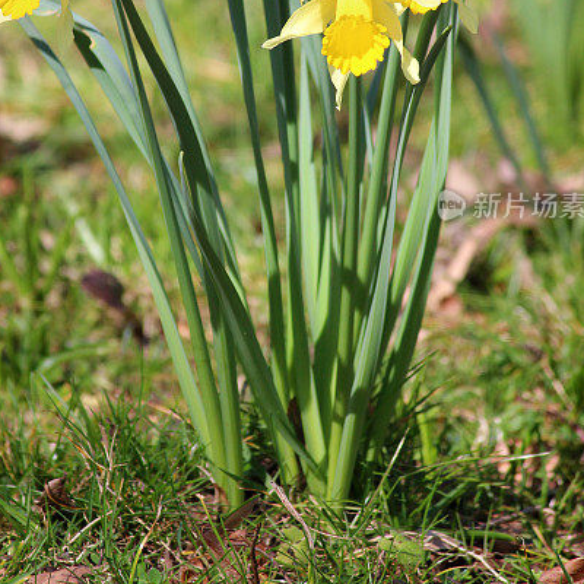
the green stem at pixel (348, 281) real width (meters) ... 0.005
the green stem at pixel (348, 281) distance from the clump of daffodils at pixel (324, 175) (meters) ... 0.040
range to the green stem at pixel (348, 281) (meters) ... 0.554
